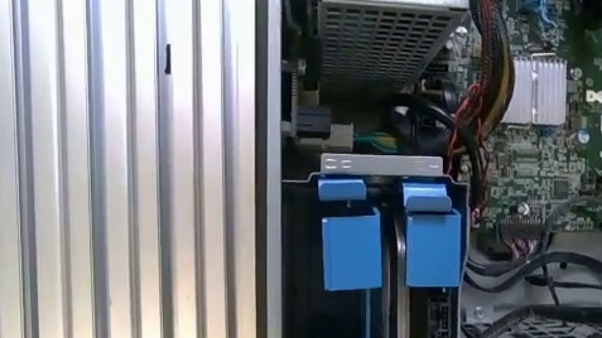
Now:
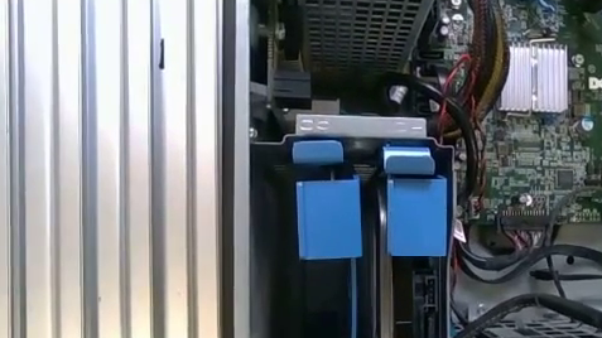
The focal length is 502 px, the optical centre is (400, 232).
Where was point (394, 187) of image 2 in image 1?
[413, 223]
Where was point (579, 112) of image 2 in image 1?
[576, 125]
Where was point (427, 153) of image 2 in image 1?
[443, 190]
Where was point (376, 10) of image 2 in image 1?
[392, 42]
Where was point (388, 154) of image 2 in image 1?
[408, 193]
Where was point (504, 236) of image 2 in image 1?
[502, 244]
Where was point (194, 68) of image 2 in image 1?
[201, 75]
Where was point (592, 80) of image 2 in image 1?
[589, 93]
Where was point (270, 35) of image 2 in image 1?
[294, 73]
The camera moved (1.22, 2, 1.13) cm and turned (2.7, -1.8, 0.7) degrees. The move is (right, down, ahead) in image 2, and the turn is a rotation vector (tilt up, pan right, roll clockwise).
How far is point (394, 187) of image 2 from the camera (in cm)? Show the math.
In image 1: (413, 223)
Lens distortion: small
Corrected for the turn = (413, 223) rotated by (-2.7, 1.8, -0.7) degrees = (429, 246)
Parallax in y = 246 - 187 = 59 px
Pixels from centre = 246 - 232 = 14 px
Depth = (focal length * move down - pixels from centre * move ahead) / parallax = (502 * 2 - 14 * 1.13) / 59 = (1004 - 15.82) / 59 = 988.18 / 59 = 16.7 cm
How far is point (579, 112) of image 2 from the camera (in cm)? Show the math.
In image 1: (576, 125)
Lens distortion: small
Corrected for the turn = (576, 125) rotated by (-2.7, 1.8, -0.7) degrees = (591, 146)
Parallax in y = 146 - 112 = 34 px
Pixels from centre = 146 - 232 = -86 px
Depth = (focal length * move down - pixels from centre * move ahead) / parallax = (502 * 2 - (-86) * 1.13) / 34 = (1004 - (-97.18)) / 34 = 1101.18 / 34 = 32.4 cm
